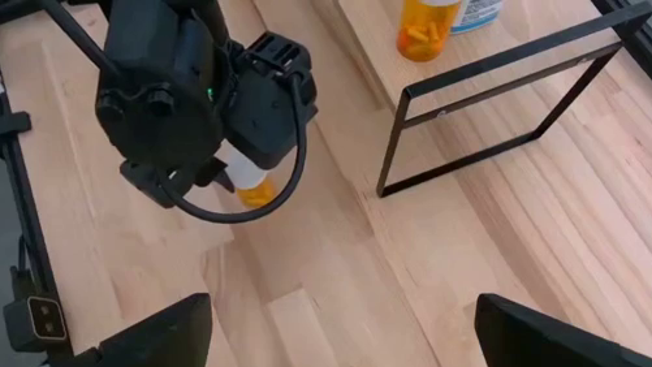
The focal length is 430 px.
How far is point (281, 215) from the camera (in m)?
0.467
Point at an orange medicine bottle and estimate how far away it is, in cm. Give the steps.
Location: (426, 27)
Endpoints: (400, 30), (449, 30)
Size in the image = 449 − 400 = 49 px
Physical size ≈ 3.7 cm
Distance from the camera = focal length × physical size ÷ size in the image = 430 × 3.7 ÷ 49 = 32.5 cm
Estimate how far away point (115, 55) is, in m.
0.193
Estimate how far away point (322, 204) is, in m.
0.469
